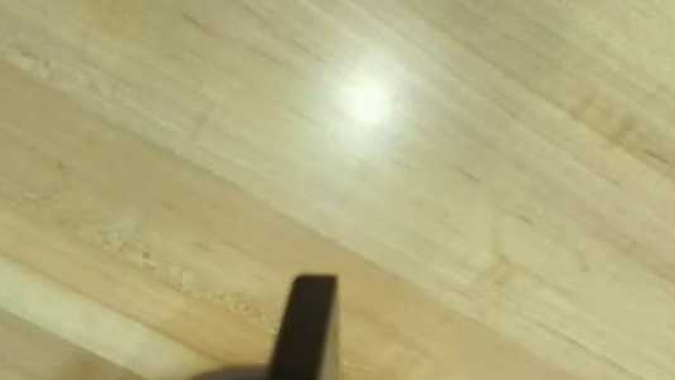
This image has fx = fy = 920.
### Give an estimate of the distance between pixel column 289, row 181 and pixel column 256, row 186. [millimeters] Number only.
11

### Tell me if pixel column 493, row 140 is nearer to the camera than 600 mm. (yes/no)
Yes

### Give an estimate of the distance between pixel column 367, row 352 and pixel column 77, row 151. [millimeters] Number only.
120

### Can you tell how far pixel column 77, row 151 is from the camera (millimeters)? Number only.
300

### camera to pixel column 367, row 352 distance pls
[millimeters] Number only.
330

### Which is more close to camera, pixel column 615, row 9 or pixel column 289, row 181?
pixel column 615, row 9

